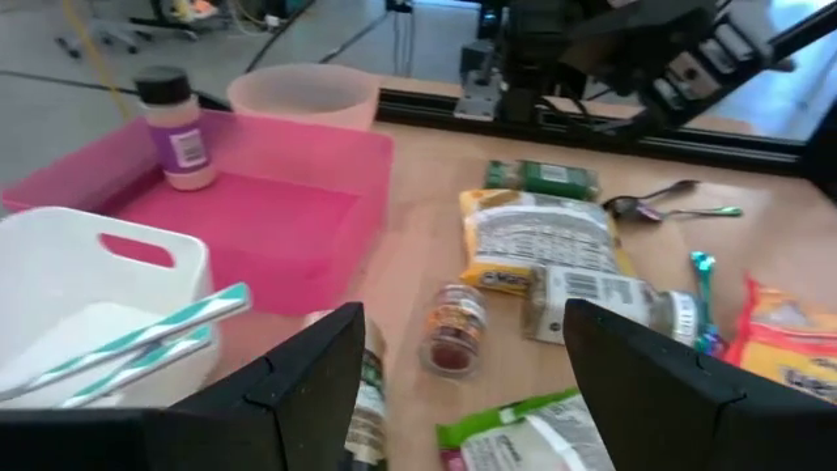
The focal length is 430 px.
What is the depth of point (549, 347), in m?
0.303
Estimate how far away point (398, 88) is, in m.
0.656
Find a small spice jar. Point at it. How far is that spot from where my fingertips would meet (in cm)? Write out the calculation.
Where the fingertips would meet: at (461, 313), depth ≈ 11.0 cm
Small spice jar: at (449, 352), depth ≈ 26.7 cm
Ahead = object depth - fingertip depth = 26.7 - 11.0 = 15.7 cm
Right of the fingertips ≈ 0.7 cm
Down from the fingertips ≈ 5.2 cm
Straight-line distance = √(ahead² + right² + down²) = √(15.7² + 0.7² + 5.2²) = 16.6 cm
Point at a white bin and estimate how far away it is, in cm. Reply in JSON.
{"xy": [83, 293], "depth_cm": 29.9}
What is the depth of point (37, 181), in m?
0.319
